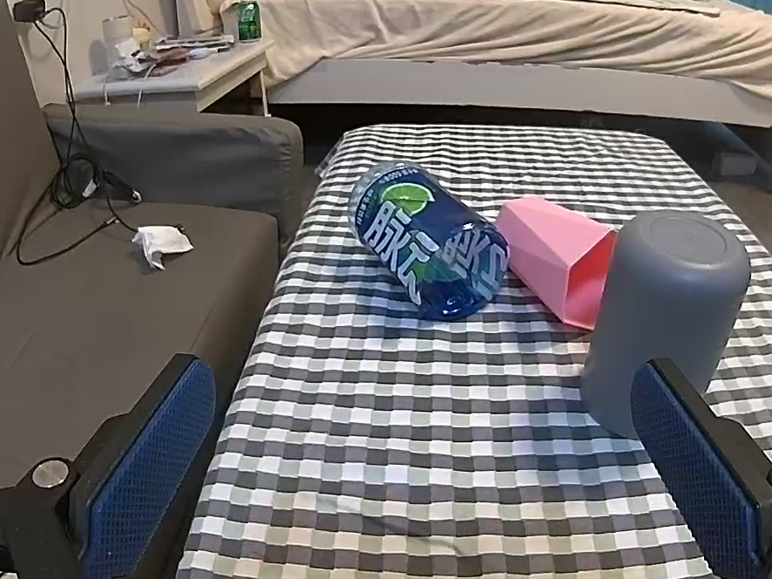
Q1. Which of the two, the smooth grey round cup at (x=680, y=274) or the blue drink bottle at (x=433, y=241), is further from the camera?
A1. Probably the blue drink bottle.

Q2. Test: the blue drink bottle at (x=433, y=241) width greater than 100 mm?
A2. no

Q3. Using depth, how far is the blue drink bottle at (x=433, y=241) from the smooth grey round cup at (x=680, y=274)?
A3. Just about 14.2 cm.

